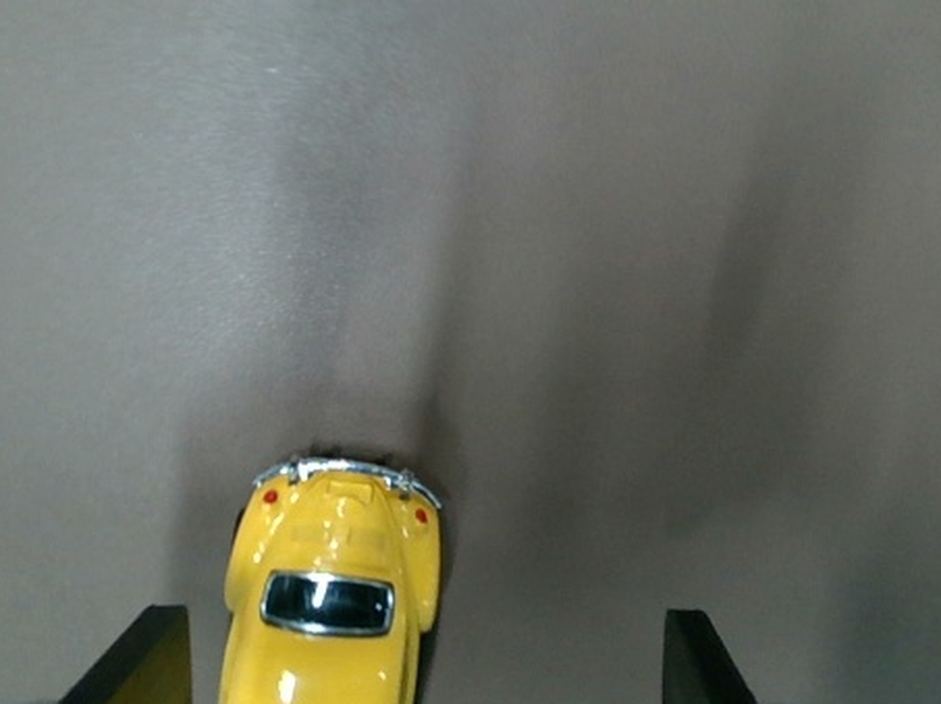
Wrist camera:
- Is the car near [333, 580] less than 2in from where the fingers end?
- yes
